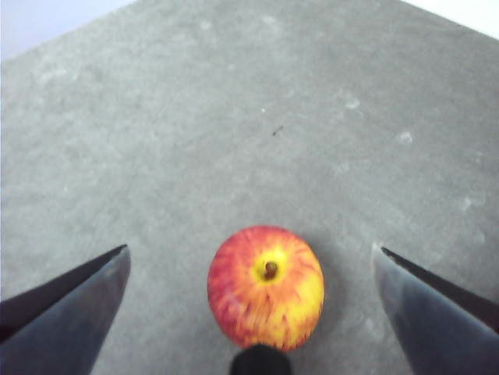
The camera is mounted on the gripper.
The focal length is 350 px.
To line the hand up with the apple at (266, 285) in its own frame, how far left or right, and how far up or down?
6mm to the right and 48mm down

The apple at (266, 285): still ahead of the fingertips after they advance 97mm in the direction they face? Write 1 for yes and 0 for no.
0

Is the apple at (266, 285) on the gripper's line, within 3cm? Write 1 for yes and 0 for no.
0

